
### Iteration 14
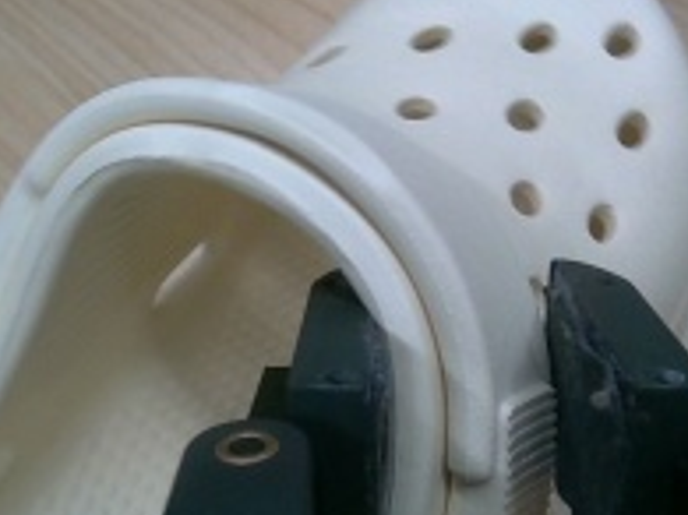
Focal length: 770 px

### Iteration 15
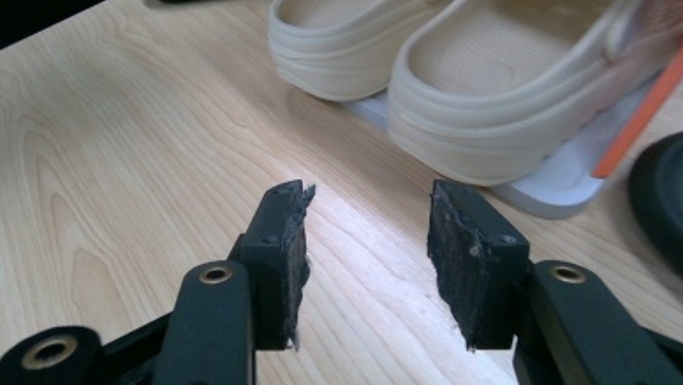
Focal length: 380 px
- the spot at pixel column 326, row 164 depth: 24.0cm
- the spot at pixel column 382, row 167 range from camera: 23.2cm
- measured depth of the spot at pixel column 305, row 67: 22.9cm
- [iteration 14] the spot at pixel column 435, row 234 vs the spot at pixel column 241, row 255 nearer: the spot at pixel column 435, row 234
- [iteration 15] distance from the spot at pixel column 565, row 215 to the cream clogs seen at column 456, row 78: 9.0cm
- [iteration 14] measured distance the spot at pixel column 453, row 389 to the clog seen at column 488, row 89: 6.5cm
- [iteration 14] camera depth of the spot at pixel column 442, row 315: 8.5cm
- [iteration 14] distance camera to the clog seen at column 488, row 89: 13.0cm
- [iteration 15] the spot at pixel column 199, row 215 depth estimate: 23.0cm
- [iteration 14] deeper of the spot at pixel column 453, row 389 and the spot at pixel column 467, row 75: the spot at pixel column 467, row 75
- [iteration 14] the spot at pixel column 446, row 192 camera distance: 9.5cm
